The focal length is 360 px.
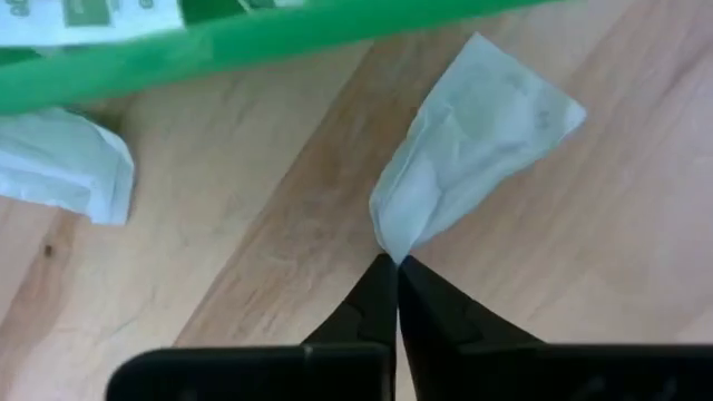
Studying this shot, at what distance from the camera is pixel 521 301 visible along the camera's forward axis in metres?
0.117

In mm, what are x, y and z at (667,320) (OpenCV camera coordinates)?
(106, 40, 122)

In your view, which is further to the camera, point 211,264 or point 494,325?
point 211,264

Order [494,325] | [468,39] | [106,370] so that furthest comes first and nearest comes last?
[106,370] → [468,39] → [494,325]

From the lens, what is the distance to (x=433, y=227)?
0.107m

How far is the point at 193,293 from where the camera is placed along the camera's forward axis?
0.111 m

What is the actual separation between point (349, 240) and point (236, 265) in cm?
3.5

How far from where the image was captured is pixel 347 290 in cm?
11.3

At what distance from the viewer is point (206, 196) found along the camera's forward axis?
10.1 centimetres

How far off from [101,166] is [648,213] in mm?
158

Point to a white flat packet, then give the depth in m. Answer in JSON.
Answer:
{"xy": [474, 156], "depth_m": 0.101}

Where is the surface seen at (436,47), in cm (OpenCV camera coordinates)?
(1.9, -4.0, 9.1)

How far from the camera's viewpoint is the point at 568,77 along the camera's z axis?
0.095m

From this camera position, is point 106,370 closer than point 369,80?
No

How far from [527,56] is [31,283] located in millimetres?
155

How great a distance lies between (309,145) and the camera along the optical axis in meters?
0.098

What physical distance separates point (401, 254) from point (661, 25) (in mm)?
91

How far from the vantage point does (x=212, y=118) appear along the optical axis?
3.71 inches
